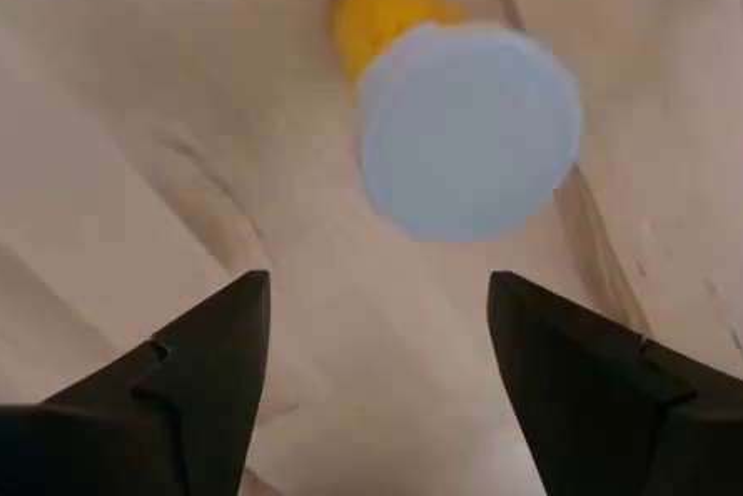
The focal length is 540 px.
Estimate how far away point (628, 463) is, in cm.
6.5
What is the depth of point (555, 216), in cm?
14.3
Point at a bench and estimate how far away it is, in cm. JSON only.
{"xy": [4, 112], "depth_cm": 12.0}
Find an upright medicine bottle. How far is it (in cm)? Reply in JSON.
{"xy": [468, 129], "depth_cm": 6.1}
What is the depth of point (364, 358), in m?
0.165
